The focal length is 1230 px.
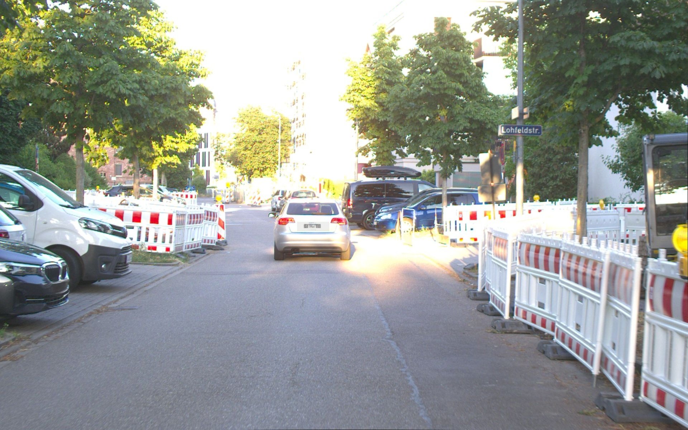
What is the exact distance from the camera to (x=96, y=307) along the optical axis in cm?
1623

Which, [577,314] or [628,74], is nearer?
[577,314]

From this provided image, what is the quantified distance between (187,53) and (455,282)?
67.6ft

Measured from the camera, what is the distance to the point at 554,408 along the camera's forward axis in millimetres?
8838

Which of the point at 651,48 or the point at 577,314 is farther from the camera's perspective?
the point at 651,48

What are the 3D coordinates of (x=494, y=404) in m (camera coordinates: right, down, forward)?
(1.10, 1.40, 8.88)

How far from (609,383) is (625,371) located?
1087mm

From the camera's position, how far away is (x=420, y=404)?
8.88 metres

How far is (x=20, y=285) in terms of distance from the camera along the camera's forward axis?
13.0m

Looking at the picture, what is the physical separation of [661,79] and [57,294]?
43.7 feet

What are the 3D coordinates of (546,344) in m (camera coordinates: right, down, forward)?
(2.13, 1.38, 12.75)

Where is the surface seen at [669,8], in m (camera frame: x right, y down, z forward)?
(5.95, -3.64, 22.27)

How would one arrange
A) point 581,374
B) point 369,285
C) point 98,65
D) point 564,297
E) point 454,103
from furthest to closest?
point 454,103 > point 98,65 > point 369,285 > point 564,297 > point 581,374

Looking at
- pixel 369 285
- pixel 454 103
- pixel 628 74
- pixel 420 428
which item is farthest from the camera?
pixel 454 103

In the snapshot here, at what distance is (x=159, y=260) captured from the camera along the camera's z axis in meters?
25.8

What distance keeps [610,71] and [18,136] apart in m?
40.4

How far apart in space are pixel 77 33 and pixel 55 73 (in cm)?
149

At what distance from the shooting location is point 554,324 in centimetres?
1260

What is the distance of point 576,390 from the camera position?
387 inches

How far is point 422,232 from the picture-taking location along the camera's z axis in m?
40.2

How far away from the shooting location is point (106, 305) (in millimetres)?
16628

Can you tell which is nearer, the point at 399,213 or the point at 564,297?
the point at 564,297

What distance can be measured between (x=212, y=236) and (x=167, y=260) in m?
5.60
